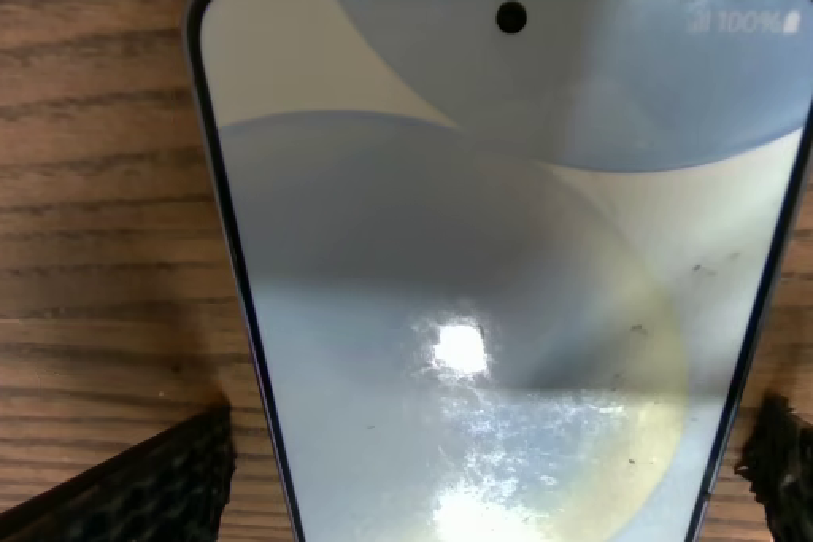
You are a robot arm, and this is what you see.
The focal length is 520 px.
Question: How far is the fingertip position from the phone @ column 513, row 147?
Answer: About 56 mm.

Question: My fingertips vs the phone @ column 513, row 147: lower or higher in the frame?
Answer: Lower.

